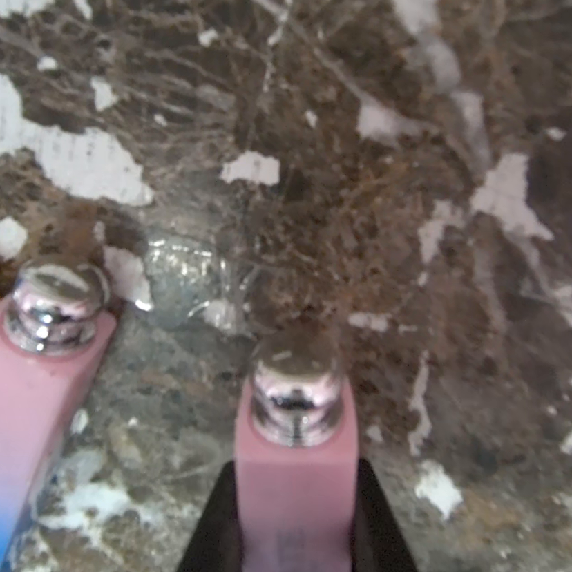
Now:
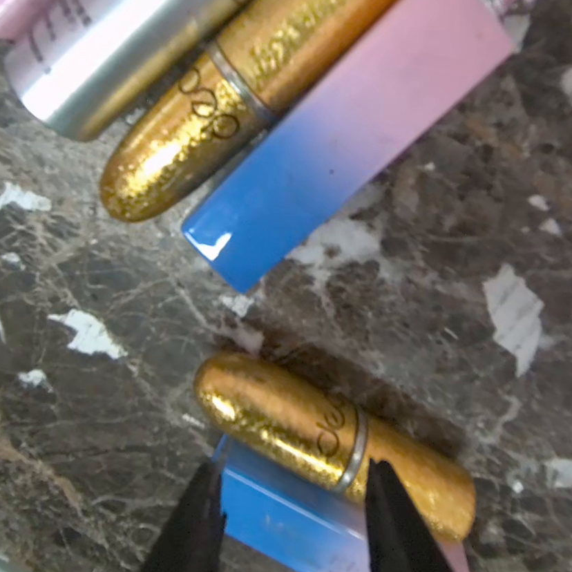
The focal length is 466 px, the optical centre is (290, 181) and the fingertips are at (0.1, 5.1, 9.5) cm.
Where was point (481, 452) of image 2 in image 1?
out of view
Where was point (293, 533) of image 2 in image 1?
out of view
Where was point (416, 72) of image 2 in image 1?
out of view
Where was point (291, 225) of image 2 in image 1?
out of view
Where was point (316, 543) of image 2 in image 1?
out of view
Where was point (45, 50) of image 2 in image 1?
out of view
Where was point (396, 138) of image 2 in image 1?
[16, 475]
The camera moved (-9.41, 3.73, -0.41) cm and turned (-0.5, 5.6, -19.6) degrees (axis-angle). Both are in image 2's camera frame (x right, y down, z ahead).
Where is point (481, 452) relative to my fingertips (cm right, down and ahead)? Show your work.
In image 1: out of view, so can't triangulate
Estimated depth: about 12.6 cm
Right of the camera: about 5.2 cm
Down from the camera: about 6.8 cm
Offset = (right, down, depth) - fingertips = (5.2, 6.8, 12.6) - (0.1, 5.1, 9.5) = (5.1, 1.7, 3.1) cm
Between the fingers? no
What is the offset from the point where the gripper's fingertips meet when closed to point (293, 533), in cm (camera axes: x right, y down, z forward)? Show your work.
In image 1: out of view, so can't triangulate
Estimated depth: about 11.3 cm
Right of the camera: about 0.1 cm
Down from the camera: about 8.0 cm
Offset = (right, down, depth) - fingertips = (0.1, 8.0, 11.3) - (0.1, 5.1, 9.5) = (0.0, 2.9, 1.8) cm
Between the fingers? no
